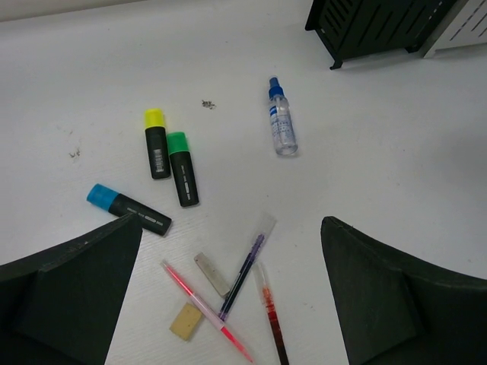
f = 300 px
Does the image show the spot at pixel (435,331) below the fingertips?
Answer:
Yes
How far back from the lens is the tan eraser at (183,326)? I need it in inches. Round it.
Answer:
About 12 in
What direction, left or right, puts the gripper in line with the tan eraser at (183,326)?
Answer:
Left
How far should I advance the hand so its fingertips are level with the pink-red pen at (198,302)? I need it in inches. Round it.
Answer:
About 1 in
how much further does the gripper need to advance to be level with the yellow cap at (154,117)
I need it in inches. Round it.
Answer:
About 10 in
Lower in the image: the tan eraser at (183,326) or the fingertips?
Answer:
The tan eraser at (183,326)
